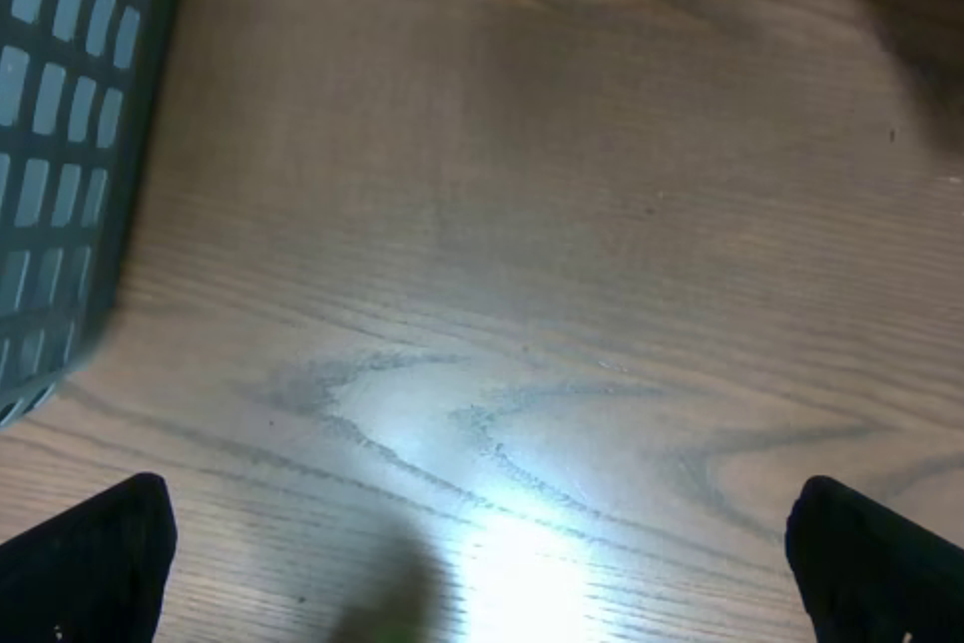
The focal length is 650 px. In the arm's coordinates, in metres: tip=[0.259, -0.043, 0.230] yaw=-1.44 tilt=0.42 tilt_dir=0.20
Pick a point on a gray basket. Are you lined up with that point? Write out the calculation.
Gray basket: pixel (2, 16)
Going straight down, the gripper lands at: (488, 332)
Offset right in the image: about -0.158 m
Offset up in the image: about 0.116 m
Image right, in the arm's axes = (cos(yaw), sin(yaw)) = (cos(-1.44), sin(-1.44)) = (0.130, -0.991)
Image up, in the arm's axes = (-sin(yaw), cos(yaw)) = (0.991, 0.130)
Move = offset right * image right + offset up * image up = -0.158 * (0.130, -0.991) + 0.116 * (0.991, 0.130) = (0.094, 0.172) m
New position = tip + move = (0.259, -0.043) + (0.094, 0.172) = (0.353, 0.129) m
Length of the move = sqrt(0.094^2 + 0.172^2) = 0.196 m
Lined up (within 0.02 m)? 0.196 >= 0.02, so no
